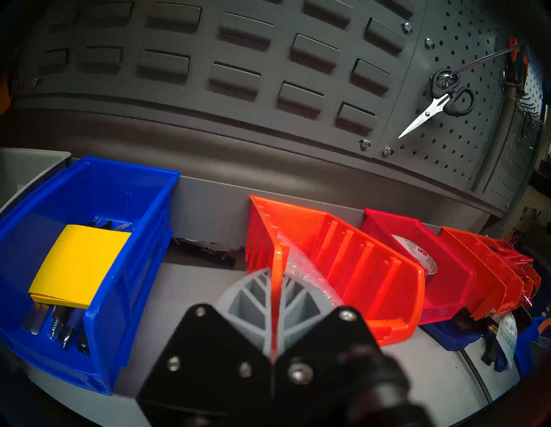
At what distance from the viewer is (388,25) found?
189mm

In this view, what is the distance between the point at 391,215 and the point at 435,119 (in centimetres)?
15.0

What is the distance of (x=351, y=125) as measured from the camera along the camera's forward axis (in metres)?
0.247

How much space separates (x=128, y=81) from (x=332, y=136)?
0.237m

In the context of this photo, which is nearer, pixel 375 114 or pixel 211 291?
pixel 375 114

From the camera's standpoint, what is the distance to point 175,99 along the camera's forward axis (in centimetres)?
20.3

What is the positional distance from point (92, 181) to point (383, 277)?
0.952 ft

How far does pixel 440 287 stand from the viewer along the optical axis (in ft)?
0.789

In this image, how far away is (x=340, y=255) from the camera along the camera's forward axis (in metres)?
0.206

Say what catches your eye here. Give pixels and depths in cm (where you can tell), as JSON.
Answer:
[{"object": "clear bag", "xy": [310, 275]}, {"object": "blue bin", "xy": [98, 262], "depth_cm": 14.3}, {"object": "light grey rail", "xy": [215, 202], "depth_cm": 23.5}, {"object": "orange-red ribbed bin", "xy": [343, 262], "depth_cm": 20.2}]

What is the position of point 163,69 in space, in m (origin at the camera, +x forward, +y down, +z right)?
(0.183, -0.144, -0.111)

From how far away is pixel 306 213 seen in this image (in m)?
0.245

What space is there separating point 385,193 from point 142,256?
1.498ft

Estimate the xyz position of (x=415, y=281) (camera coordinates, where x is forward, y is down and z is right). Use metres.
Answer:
(0.125, 0.043, 0.091)

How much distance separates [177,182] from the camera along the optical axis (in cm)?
21.7

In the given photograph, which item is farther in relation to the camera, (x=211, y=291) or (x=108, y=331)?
(x=211, y=291)

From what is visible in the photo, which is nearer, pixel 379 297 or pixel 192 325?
pixel 192 325

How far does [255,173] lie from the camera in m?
0.377
